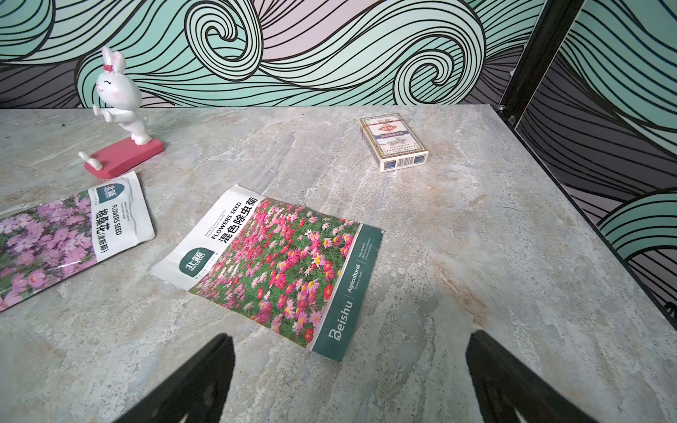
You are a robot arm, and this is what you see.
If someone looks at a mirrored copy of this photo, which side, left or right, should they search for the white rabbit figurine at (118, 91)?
right

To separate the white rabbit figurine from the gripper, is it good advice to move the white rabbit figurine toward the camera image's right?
no

